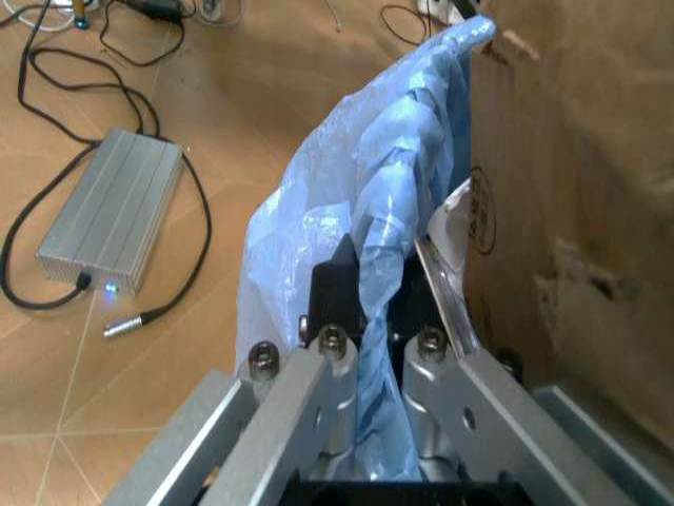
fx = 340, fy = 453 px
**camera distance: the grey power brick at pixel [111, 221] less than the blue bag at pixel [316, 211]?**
No

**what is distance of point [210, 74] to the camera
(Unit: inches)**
35.5

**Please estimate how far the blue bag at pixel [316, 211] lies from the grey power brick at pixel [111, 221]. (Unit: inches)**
21.7

